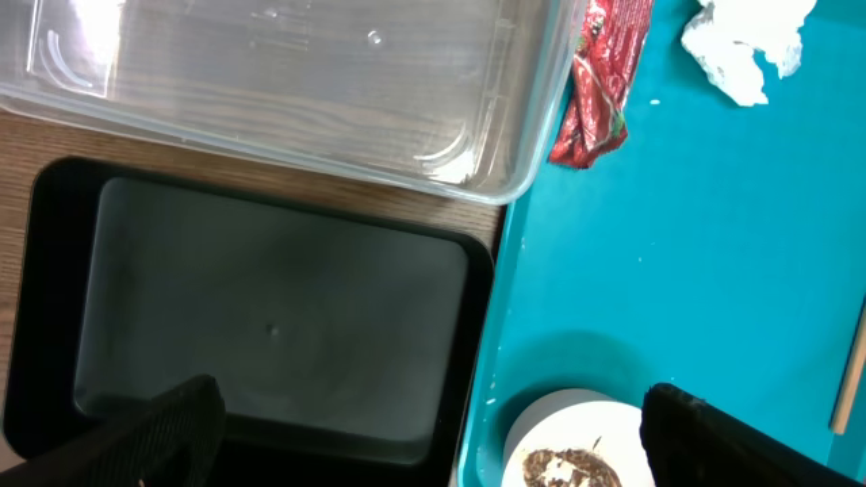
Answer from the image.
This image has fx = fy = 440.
Which horizontal direction in the frame should the gripper slide to get away from the teal tray @ (681,277)?
Answer: left
Against the black tray @ (317,303), is the small white tissue @ (738,27) down or up in the picture?
Answer: up
Which side of the jaws is the small white tissue @ (738,27) on in the picture, left or right?
Answer: right
